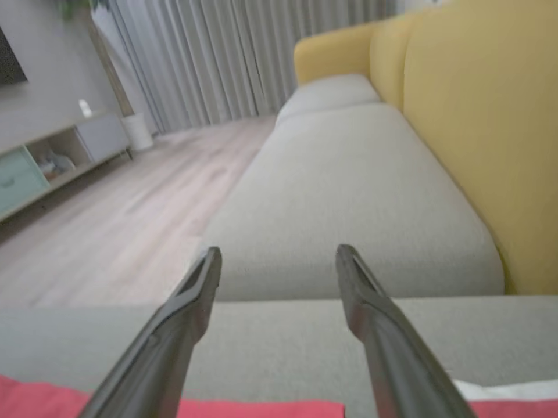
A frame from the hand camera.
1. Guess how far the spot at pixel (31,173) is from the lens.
roughly 74.7 in
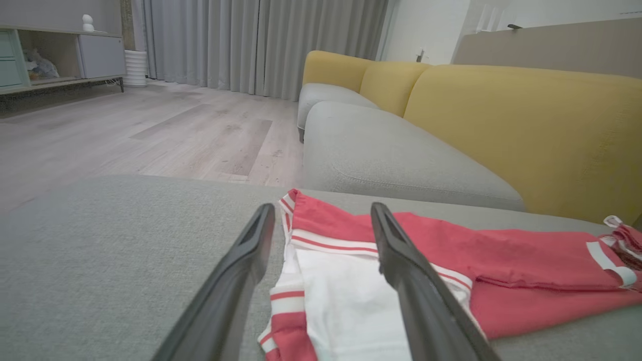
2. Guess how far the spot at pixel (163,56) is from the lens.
roughly 120.3 in
